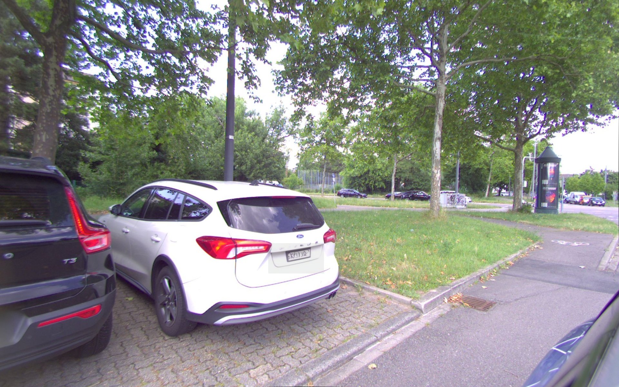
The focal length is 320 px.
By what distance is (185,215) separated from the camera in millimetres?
3373

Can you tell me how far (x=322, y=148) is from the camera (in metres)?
40.0

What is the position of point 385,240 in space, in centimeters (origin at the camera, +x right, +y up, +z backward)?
(194, -118, -777)

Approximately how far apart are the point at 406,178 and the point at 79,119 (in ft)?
188

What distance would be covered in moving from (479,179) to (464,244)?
73.8 m

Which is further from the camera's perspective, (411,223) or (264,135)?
(264,135)

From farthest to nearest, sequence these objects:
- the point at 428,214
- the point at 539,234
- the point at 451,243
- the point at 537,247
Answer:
the point at 428,214 → the point at 539,234 → the point at 537,247 → the point at 451,243

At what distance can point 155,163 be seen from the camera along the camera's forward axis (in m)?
19.8

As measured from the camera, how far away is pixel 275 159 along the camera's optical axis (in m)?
29.0

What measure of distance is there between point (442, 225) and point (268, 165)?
19.0m

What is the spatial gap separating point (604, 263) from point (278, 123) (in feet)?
76.4

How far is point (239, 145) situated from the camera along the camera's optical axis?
2569cm

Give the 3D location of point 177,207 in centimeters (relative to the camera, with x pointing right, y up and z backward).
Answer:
(-135, -18, -339)

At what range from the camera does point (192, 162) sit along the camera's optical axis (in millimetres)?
24378

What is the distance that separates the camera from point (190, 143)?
21.4 m

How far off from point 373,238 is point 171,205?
18.5ft

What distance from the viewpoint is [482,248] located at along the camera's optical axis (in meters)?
7.23

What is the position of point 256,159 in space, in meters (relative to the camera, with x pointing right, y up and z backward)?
(-3.94, 2.40, -26.03)

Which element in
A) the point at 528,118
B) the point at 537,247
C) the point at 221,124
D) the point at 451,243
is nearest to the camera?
the point at 451,243

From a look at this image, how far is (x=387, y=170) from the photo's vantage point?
2484 inches

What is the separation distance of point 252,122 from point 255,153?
493 centimetres

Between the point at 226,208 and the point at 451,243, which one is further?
the point at 451,243

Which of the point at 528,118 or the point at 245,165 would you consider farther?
the point at 245,165
